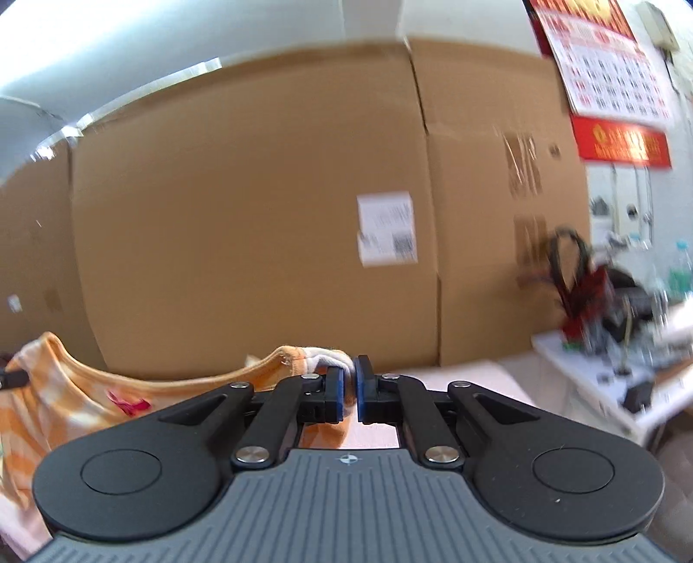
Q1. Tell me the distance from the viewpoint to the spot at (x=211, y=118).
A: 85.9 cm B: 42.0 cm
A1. B

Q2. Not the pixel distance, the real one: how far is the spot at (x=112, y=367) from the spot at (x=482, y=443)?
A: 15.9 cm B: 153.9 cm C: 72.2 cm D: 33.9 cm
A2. C

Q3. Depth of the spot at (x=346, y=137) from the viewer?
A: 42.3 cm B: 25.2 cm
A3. A

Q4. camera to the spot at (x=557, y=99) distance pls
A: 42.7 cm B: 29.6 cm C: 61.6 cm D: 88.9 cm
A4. A

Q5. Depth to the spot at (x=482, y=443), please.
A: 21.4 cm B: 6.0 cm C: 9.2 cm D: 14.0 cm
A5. B

